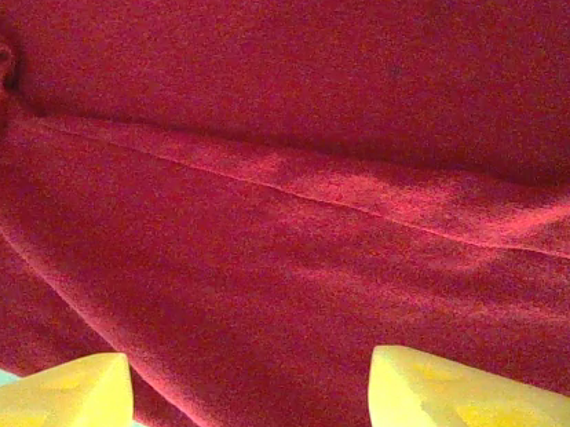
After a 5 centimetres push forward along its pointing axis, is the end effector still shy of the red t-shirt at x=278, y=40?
Yep
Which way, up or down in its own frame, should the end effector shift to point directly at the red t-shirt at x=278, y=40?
Up
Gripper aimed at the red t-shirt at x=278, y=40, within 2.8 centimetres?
Nope
